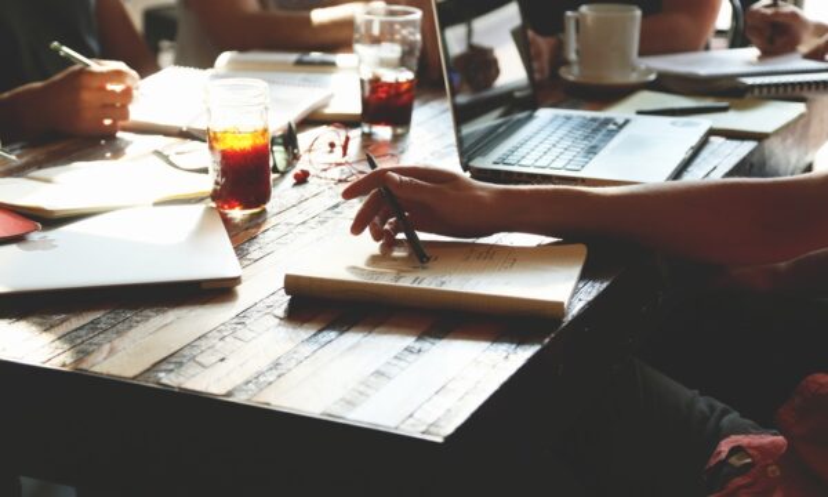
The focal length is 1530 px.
How about the drinking glass seen at (239, 144), does it exceed 0.1 m across?
No.
Compare the depth of the red drink in glass seen at (240, 170) and the white saucer seen at (609, 83). Which is farther? Tell me briefly.
The white saucer, by depth.
What's the red drink in glass seen at (240, 170)'s width? Tell me briefly.
Around 0.05 m across.
What is the longest dimension of the notepad seen at (445, 276)? Tell me briefly.
I'd put the notepad seen at (445, 276) at 0.25 m.
Need the white saucer seen at (609, 83)'s length. Tell me briefly.
Somewhere around 0.12 m.
Which is closer to the camera if you compare the notepad seen at (445, 276) and the laptop keyboard seen at (562, 142)? Tell me briefly.
That's the notepad.
Estimate the distance from the camera to the drinking glass seen at (239, 144). Tell me briefly.
That's 1.49 m.
